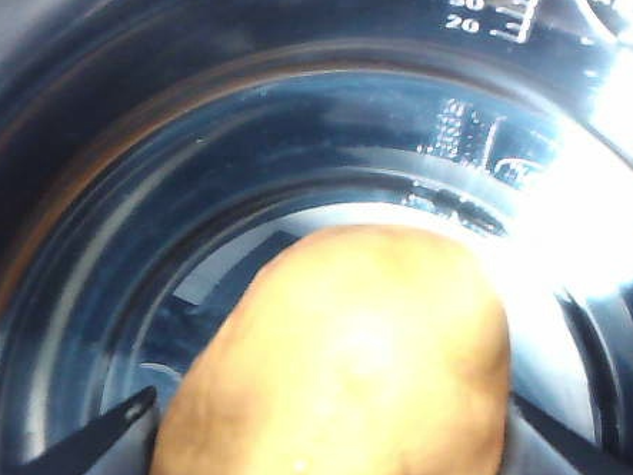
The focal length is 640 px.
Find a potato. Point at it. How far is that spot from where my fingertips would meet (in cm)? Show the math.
Where the fingertips would meet: at (323, 404), depth ≈ 13.4 cm
Potato: at (333, 409), depth ≈ 9.7 cm
Forward = object depth - fingertip depth = 9.7 - 13.4 = -3.7 cm
Right of the fingertips ≈ 0.2 cm
Down from the fingertips ≈ -0.6 cm
Distance = sqrt(forward^2 + right^2 + down^2) = sqrt((-3.7)^2 + 0.2^2 + (-0.6)^2) = 3.8 cm
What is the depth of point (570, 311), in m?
0.164
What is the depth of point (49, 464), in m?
0.095
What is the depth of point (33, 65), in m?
0.131
